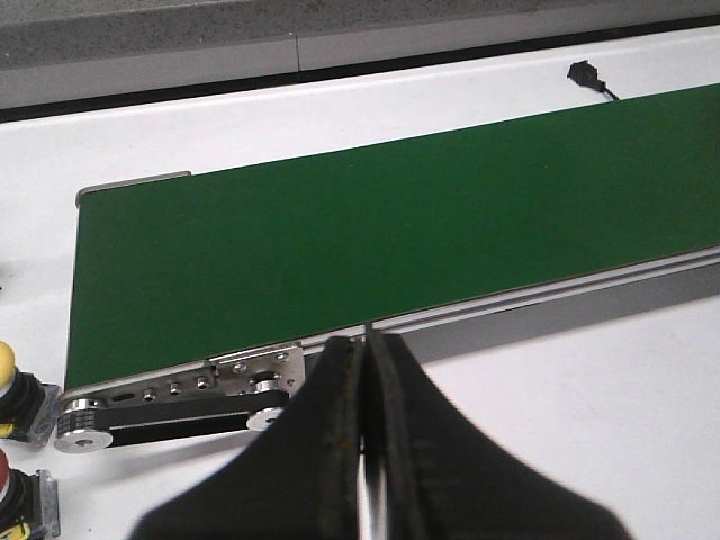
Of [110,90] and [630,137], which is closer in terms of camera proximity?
[630,137]

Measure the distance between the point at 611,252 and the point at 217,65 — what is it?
0.401m

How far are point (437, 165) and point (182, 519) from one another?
36.5 cm

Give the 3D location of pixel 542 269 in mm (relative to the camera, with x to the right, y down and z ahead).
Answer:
(113, 15, 344)

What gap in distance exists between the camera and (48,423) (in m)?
0.345

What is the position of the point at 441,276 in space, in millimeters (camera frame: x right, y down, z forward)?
(50, 19, 343)

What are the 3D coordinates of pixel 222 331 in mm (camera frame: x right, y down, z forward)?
(-80, 50, 320)

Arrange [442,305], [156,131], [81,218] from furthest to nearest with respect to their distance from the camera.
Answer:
[156,131] > [81,218] > [442,305]

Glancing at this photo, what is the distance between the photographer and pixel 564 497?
0.201 ft

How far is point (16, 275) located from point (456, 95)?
0.426 m

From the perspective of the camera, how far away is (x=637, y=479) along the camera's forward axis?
0.334 meters

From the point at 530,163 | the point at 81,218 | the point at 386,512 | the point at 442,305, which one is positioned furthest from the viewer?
the point at 530,163

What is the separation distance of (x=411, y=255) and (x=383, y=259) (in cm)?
1.8

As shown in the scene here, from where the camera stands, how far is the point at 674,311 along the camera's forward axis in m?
0.404

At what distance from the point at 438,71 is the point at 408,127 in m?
0.097

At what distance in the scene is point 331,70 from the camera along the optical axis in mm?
582

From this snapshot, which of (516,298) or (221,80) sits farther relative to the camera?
(221,80)

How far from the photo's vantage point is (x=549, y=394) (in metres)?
0.367

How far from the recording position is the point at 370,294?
335 mm

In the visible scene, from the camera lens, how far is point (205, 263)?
0.350 m

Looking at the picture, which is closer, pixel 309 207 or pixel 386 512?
pixel 386 512

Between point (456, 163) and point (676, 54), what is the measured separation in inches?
14.69

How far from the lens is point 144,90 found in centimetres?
55.2
